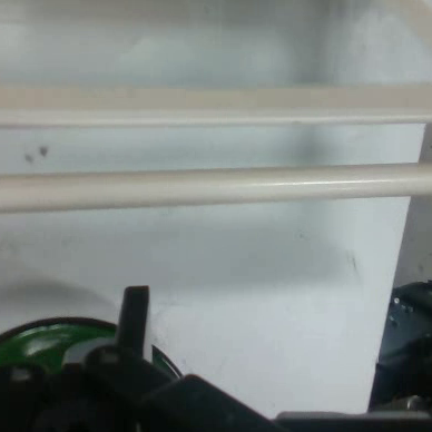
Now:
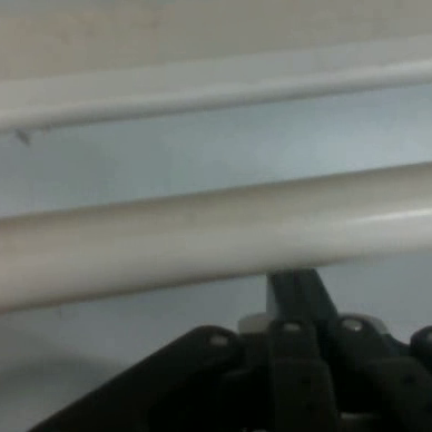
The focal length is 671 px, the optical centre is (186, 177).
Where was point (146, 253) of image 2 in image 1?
[122, 191]
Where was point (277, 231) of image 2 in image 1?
[179, 187]
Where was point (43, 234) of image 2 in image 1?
[77, 180]
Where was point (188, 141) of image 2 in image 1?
[129, 169]
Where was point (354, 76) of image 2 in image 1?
[212, 120]
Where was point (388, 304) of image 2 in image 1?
[236, 268]
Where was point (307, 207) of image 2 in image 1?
[193, 178]
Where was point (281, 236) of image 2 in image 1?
[180, 189]
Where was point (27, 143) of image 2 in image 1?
[32, 161]
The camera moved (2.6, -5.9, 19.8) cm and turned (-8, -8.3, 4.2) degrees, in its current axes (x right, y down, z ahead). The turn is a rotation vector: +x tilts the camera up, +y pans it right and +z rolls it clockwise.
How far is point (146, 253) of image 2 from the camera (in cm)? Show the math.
Match in image 1: (122, 191)
Lens distortion: small
With the camera's turn undone = (122, 191) rotated by (8, 8.3, -4.2) degrees = (217, 98)
Parallax in y = 98 − 253 = -155 px
Pixels from centre = 98 − 177 = -79 px
Depth = (focal length × move down − pixels from centre × move ahead) ÷ parallax = (671 × (-5.9) − (-79) × 19.8) ÷ (-155) = (-3958.9 − (-1564.2)) ÷ (-155) = -2394.7 ÷ (-155) = 15.4 cm
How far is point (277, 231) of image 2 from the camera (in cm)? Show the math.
Match in image 1: (179, 187)
Lens distortion: small
With the camera's turn undone = (179, 187) rotated by (8, 8.3, -4.2) degrees = (274, 89)
Parallax in y = 89 − 231 = -142 px
Pixels from centre = 89 − 177 = -88 px
Depth = (focal length × move down − pixels from centre × move ahead) ÷ parallax = (671 × (-5.9) − (-88) × 19.8) ÷ (-142) = (-3958.9 − (-1742.4)) ÷ (-142) = -2216.5 ÷ (-142) = 15.6 cm
